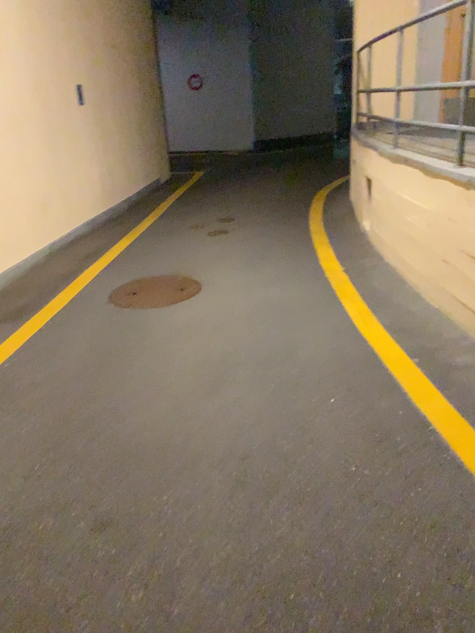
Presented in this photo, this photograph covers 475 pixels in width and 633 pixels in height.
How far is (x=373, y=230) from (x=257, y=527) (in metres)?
3.42

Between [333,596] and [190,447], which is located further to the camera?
[190,447]

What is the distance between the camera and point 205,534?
185 centimetres

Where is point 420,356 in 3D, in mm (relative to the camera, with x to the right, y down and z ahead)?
(1025, 259, 2920)

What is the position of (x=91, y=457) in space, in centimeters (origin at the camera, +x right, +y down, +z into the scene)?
(-64, 65, 231)

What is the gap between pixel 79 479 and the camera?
218cm

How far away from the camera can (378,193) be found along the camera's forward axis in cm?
443

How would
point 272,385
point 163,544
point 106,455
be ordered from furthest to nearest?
point 272,385 → point 106,455 → point 163,544

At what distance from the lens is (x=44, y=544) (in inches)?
73.4

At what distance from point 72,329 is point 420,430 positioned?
8.14 feet

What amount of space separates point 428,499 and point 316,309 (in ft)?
6.21

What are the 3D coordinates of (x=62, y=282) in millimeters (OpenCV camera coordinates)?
(-1544, -245, 4637)

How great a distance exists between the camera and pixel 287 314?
364cm

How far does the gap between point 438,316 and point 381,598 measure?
2.16 m

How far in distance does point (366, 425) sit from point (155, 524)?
1.03 meters

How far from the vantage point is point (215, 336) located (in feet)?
11.2

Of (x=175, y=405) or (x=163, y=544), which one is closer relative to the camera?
(x=163, y=544)

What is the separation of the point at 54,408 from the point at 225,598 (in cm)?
149

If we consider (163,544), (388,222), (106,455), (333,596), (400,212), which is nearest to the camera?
(333,596)

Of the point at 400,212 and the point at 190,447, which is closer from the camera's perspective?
the point at 190,447

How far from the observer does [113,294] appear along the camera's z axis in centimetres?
430

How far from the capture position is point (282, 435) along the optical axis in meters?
2.36

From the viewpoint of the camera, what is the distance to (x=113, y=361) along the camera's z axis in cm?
320
